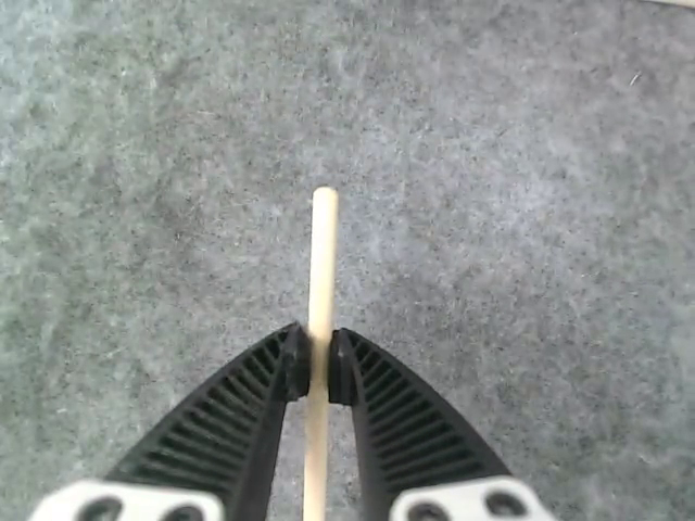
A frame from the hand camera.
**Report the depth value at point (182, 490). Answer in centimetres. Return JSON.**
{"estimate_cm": 7.7}

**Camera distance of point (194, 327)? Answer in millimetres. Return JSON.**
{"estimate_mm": 166}

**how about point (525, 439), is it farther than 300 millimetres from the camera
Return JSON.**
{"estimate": false}

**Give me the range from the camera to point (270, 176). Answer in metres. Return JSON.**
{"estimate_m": 0.172}

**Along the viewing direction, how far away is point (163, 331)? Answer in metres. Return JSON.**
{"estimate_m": 0.167}

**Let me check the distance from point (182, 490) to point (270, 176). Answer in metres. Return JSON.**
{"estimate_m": 0.116}

